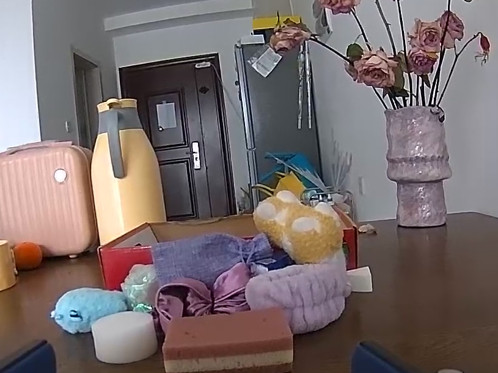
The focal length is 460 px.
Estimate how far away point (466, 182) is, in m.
1.02
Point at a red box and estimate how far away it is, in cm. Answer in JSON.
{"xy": [126, 255], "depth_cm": 58.2}
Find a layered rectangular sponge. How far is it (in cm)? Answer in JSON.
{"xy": [227, 345], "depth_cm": 33.5}
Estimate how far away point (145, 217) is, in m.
0.87
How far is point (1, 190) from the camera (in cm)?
91.0
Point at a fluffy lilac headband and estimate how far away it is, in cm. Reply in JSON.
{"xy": [295, 293], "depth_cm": 40.3}
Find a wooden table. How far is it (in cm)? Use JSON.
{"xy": [478, 320], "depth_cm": 37.2}
